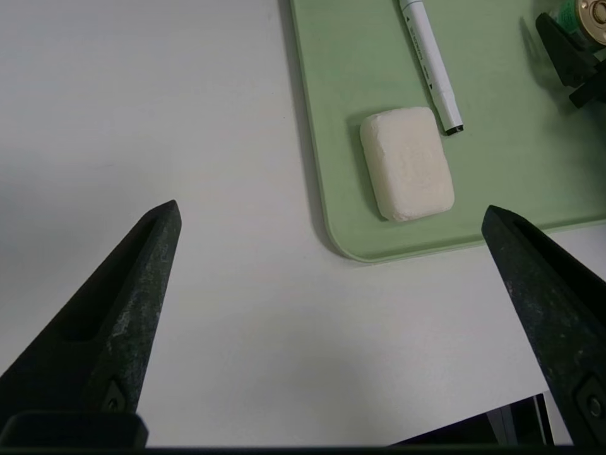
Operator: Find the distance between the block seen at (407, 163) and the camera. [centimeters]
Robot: 31.1 cm
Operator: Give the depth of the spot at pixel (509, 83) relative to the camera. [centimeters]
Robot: 38.8 cm
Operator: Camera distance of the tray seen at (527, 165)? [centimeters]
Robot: 38.3 cm
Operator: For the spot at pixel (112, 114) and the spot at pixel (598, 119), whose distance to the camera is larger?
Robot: The spot at pixel (598, 119)
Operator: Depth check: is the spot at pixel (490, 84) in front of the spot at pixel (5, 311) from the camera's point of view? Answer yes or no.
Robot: No
